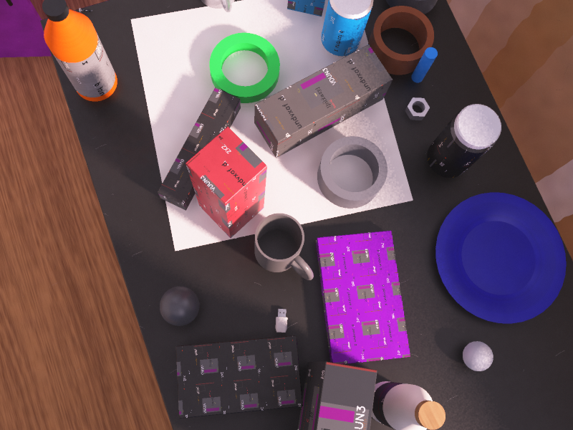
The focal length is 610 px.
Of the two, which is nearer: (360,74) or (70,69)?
(70,69)

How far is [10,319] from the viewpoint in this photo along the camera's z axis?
1.72 m

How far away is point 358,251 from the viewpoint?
3.028 feet

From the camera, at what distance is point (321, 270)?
0.91 meters

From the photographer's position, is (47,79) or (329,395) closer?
(329,395)

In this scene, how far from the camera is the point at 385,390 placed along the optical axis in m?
0.81

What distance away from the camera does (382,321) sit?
0.90m

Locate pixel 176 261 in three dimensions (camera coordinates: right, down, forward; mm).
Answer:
(-166, 71, 927)

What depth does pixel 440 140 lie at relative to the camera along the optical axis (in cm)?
91.3

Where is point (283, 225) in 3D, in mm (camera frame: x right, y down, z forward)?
(-4, 15, 906)

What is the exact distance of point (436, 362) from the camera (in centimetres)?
91.3

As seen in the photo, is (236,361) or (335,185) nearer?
(236,361)

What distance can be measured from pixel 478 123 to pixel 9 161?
1.46 metres

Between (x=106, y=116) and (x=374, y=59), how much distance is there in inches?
16.95

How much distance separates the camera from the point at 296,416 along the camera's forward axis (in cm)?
88.4

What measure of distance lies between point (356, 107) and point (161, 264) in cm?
38.7

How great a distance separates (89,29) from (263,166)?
32.1 centimetres
